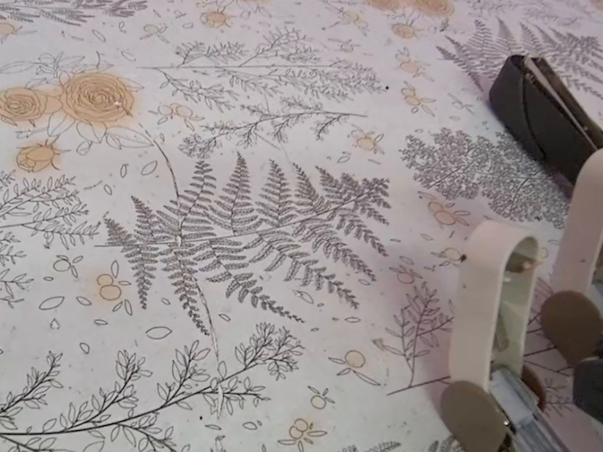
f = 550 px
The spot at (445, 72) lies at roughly 41.7 centimetres from the camera.
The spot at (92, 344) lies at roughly 20.1 centimetres from the camera.
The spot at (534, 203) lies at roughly 34.8 centimetres from the camera.
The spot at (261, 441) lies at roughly 19.9 centimetres from the camera.
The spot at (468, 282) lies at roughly 21.0 centimetres from the camera.
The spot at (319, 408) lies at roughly 21.6 centimetres from the camera.
